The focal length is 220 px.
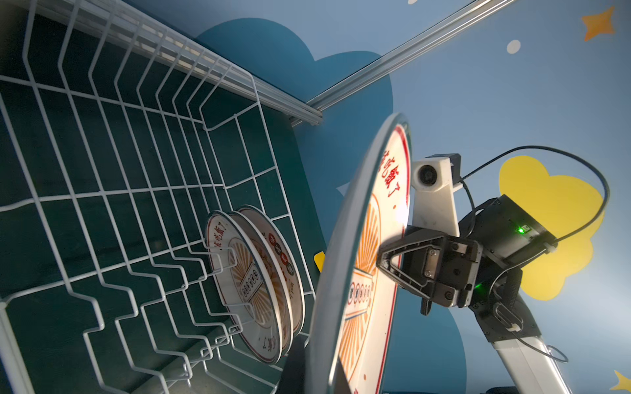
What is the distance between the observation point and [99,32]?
0.233m

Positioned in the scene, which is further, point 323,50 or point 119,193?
point 323,50

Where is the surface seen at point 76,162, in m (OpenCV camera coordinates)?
(-0.257, -0.059, 0.242)

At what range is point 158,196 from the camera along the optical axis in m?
0.309

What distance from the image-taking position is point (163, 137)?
1.087 ft

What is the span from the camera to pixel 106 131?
0.270 meters

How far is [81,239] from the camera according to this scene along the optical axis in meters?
0.234

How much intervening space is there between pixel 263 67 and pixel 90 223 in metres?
0.408

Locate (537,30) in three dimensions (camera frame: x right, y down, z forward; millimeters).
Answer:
(512, -400, 501)

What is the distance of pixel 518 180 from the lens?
0.557 meters

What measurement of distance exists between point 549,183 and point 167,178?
0.816 m

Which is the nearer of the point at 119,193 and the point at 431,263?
the point at 431,263

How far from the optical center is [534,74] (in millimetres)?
515

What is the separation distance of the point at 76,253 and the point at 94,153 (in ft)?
0.354

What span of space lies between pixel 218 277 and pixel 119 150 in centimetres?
20.7

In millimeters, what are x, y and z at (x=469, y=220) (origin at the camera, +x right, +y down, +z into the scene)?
(210, 3, 291)

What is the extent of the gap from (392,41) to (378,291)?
1.999 feet

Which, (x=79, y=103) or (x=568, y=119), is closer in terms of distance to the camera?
(x=79, y=103)

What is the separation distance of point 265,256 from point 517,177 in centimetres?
66.6

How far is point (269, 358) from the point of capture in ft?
0.944

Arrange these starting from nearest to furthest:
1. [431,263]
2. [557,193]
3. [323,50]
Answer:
[431,263] < [323,50] < [557,193]

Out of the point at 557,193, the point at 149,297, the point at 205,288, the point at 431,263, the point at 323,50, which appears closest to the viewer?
the point at 431,263

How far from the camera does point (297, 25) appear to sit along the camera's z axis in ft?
1.300
